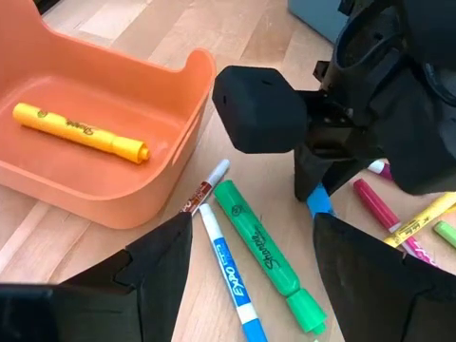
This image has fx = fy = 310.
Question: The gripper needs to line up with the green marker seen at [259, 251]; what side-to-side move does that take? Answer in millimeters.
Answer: right by 18mm

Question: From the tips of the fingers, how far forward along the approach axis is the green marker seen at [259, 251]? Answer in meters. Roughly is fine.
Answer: ~0.09m

